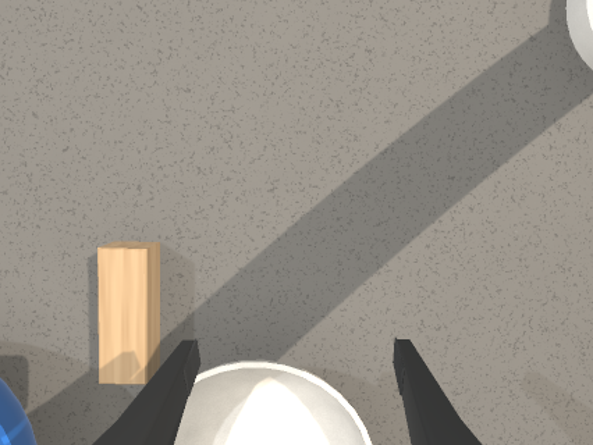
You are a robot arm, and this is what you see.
* **Distance (the bowl at column 269, row 424, the block at column 128, row 312):** 0.106 m
* **the surface at column 139, row 168 observed depth:** 0.244 m
* **the bowl at column 269, row 424 range from camera:** 0.258 m
